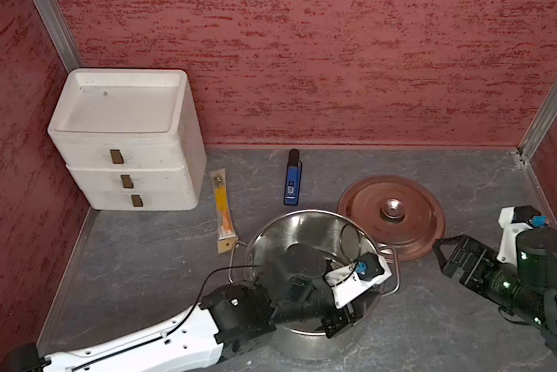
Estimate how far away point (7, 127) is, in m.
0.827
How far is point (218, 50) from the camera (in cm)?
102.7
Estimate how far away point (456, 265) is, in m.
0.623
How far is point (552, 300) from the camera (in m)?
0.497
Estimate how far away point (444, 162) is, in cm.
121.0
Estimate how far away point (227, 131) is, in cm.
123.1
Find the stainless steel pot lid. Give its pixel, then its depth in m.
(403, 213), 1.068 m
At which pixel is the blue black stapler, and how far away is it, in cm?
(294, 165), 113.3 cm
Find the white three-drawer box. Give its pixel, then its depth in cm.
(127, 138), 91.4 cm
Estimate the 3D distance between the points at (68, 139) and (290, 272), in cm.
65.7
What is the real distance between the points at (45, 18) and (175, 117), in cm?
35.8
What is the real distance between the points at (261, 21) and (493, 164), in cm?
73.5
